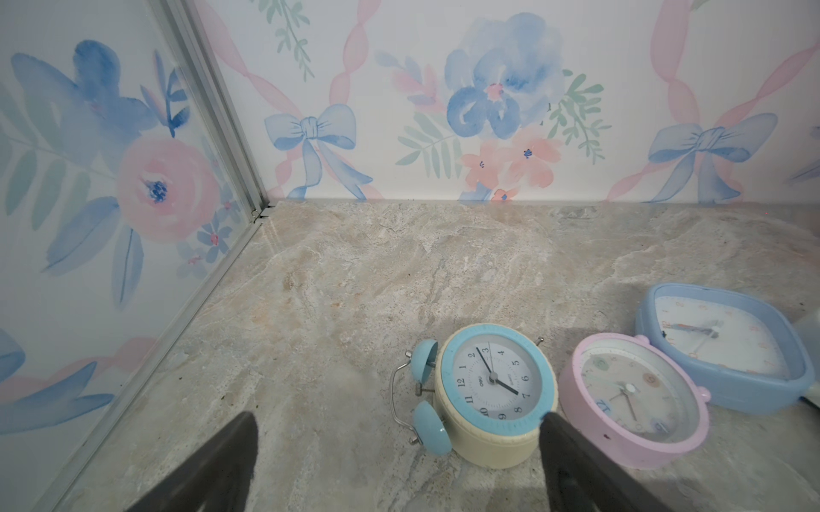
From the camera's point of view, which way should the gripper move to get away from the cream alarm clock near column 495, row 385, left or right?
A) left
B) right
A
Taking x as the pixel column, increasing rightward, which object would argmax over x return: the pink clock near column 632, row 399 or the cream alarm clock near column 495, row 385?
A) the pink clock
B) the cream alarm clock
A
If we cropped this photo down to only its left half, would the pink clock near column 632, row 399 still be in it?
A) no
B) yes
A
